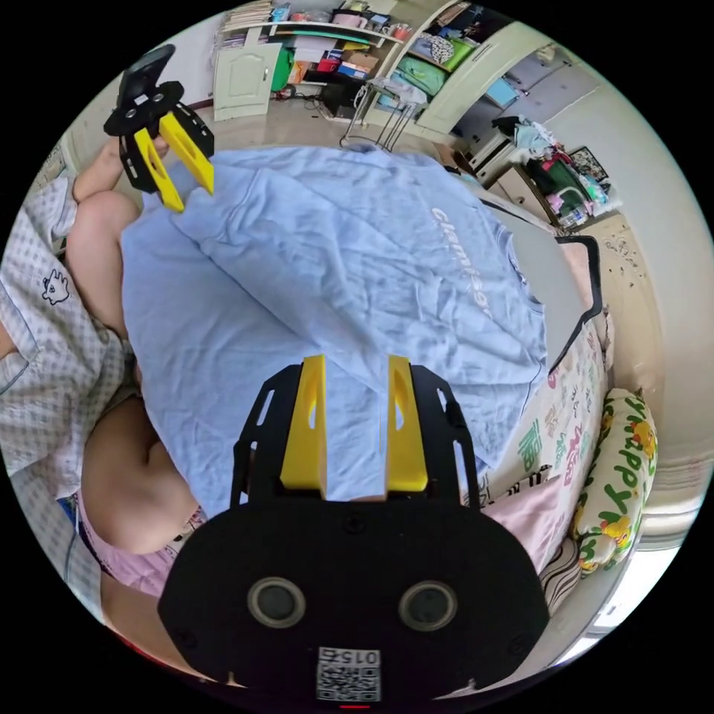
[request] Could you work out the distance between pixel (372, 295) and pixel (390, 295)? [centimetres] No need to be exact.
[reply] 2 cm
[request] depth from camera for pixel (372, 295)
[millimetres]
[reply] 226 mm
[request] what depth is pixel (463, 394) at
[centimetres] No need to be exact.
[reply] 25 cm
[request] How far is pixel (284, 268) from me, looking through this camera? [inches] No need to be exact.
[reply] 8 in
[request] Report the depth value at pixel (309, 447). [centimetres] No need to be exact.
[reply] 7 cm
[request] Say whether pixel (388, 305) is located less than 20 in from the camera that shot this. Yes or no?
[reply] yes
